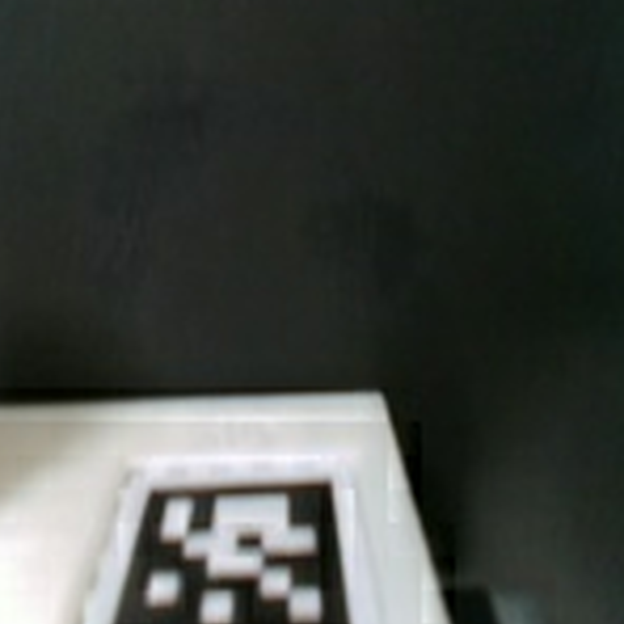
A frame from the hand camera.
**Question:** How far does the spot at pixel (503,440) lie from the point of view of this shot?
(A) 39 cm (B) 5 cm (C) 19 cm (D) 9 cm
**Answer:** D

**Question:** Is the spot at pixel (486,520) less than 5 cm out from the lens?
(A) No (B) Yes
**Answer:** A

**Question:** From this vantage point, how far off is the spot at pixel (61,297)?
(A) 32 cm (B) 62 cm (C) 9 cm (D) 17 cm
**Answer:** C

